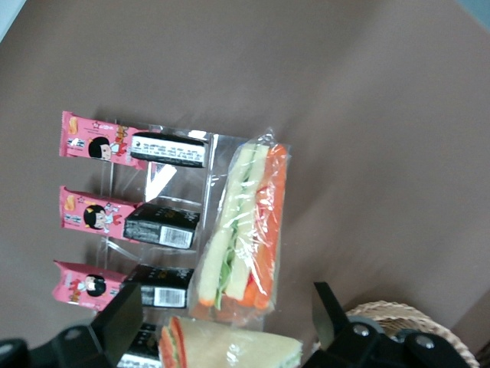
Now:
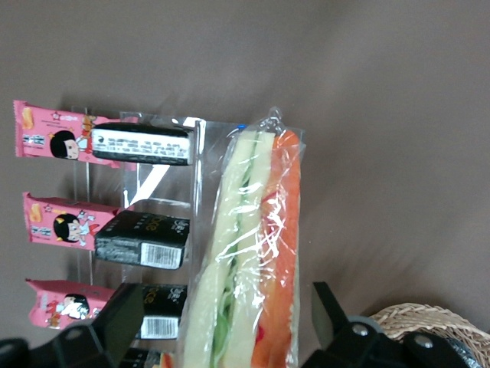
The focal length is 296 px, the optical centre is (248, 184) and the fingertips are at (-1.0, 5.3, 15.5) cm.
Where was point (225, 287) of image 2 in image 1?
[228, 246]
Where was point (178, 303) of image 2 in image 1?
[185, 280]
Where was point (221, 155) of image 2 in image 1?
[228, 160]
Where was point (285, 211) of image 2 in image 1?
[273, 200]
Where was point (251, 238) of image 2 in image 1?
[248, 216]
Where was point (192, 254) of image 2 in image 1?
[200, 238]
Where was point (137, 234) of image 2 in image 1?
[158, 219]
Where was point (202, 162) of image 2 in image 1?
[213, 166]
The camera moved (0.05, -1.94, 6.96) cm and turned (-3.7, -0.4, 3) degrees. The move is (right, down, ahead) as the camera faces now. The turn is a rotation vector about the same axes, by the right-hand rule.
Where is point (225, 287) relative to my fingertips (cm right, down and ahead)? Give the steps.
Match in image 1: (228, 246)
Lens distortion: small
With the camera's turn undone = (228, 246) rotated by (3.7, 0.4, -3) degrees = (233, 227)
Parallax in y = 227 − 287 = -60 px
Pixels from centre = 227 − 184 = 43 px
Depth = (focal length × move down − pixels from centre × move ahead) ÷ parallax = (296 × (-1.94) − 43 × 6.96) ÷ (-60) = (-574.24 − 299.28) ÷ (-60) = -873.52 ÷ (-60) = 14.6 cm
Right of the camera = (x − centre x) × depth ÷ focal length = (225 − 248) × 14.6 ÷ 296 = -1.1 cm
Down from the camera = (y − centre y) × depth ÷ focal length = (287 − 184) × 14.6 ÷ 296 = 5.1 cm
From the fingertips = (right, down, depth) − fingertips = (-1.1, 5.1, 14.6) − (-1.0, 5.3, 15.5) = (-0.1, -0.2, -0.9) cm
Between the fingers? yes
